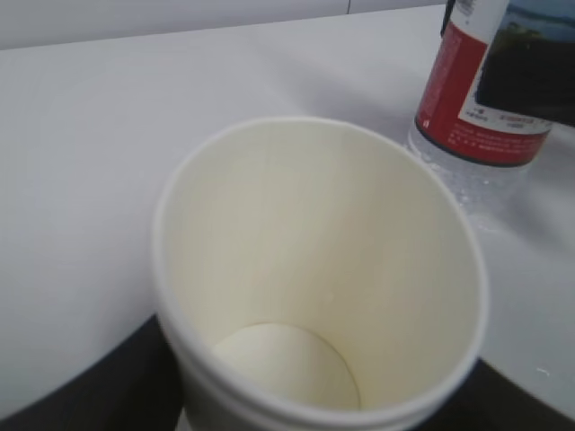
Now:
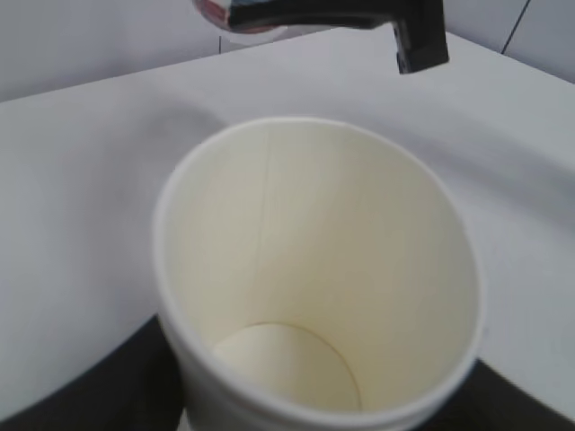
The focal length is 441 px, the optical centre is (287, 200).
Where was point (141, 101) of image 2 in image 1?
[272, 47]
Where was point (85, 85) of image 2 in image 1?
[222, 31]
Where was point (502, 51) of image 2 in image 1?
out of view
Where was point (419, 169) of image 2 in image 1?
moved
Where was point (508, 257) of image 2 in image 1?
out of view
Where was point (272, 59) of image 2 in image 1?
[401, 24]
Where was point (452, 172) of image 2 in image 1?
out of view
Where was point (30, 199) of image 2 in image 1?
[172, 111]
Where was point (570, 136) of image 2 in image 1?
out of view
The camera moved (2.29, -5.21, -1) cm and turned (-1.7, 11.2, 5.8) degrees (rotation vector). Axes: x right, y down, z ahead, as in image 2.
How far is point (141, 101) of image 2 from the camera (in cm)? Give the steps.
Same point in image 1: (272, 47)
Lens distortion: small
Without the rotation = (272, 47) rotated by (1.7, -11.2, -5.8) degrees = (167, 34)
Disparity in y = 34 - 101 = -67 px
Pixels from centre = 34 - 200 = -166 px
Depth = (focal length × move down - pixels from centre × move ahead) / disparity = (441 × (-5.21) - (-166) × (-1)) / (-67) = (-2297.61 - 166) / (-67) = -2463.61 / (-67) = 36.8 cm
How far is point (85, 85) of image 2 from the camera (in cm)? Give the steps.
Same point in image 1: (222, 31)
Lens distortion: small
Without the rotation = (222, 31) rotated by (1.7, -11.2, -5.8) degrees = (110, 19)
Disparity in y = 19 - 85 = -66 px
Pixels from centre = 19 - 200 = -181 px
Depth = (focal length × move down - pixels from centre × move ahead) / disparity = (441 × (-5.21) - (-181) × (-1)) / (-66) = (-2297.61 - 181) / (-66) = -2478.61 / (-66) = 37.6 cm
